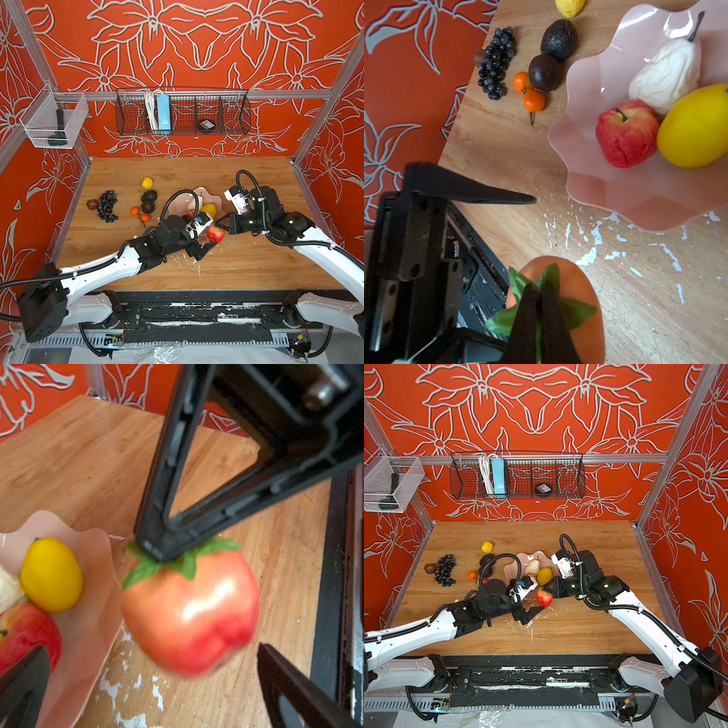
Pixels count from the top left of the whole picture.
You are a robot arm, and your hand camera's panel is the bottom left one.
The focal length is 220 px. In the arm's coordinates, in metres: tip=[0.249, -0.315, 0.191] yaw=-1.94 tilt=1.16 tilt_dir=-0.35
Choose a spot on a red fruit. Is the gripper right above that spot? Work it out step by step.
Red fruit: pixel (188, 613)
Where the gripper would land: (150, 656)
Gap right in the picture ≈ 0.014 m
Gap up in the picture ≈ 0.008 m
Picture right, in the arm's axes = (cos(yaw), sin(yaw)) = (cos(-1.94), sin(-1.94)) = (-0.361, -0.933)
Picture up, in the arm's axes = (-sin(yaw), cos(yaw)) = (0.933, -0.361)
Move = gap right × picture right + gap up × picture up = 0.014 × (-0.361, -0.933) + 0.008 × (0.933, -0.361) = (0.002, -0.016) m
Target = tip + move = (0.249, -0.315) + (0.002, -0.016) = (0.251, -0.331) m
Distance to move = √(0.002² + (-0.016)²) = 0.016 m
Lined up (within 0.02 m)? 0.016 < 0.02, so yes
